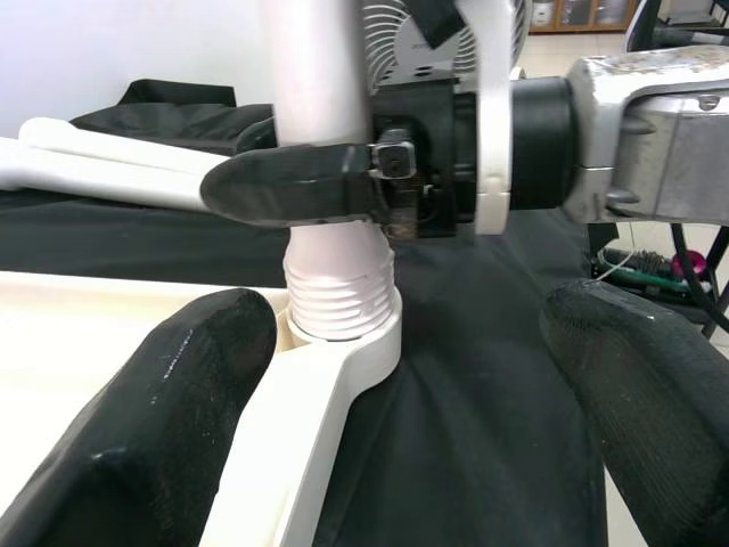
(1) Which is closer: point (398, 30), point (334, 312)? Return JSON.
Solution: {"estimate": "point (398, 30)"}
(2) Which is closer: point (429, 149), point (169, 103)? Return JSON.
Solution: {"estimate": "point (429, 149)"}
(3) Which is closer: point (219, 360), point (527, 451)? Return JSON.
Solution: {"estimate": "point (219, 360)"}
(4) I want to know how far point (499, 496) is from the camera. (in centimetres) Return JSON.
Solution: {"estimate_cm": 16.8}
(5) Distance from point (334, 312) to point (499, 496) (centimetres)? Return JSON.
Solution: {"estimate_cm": 9.6}
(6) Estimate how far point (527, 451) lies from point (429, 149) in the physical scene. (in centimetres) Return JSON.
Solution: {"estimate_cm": 12.2}
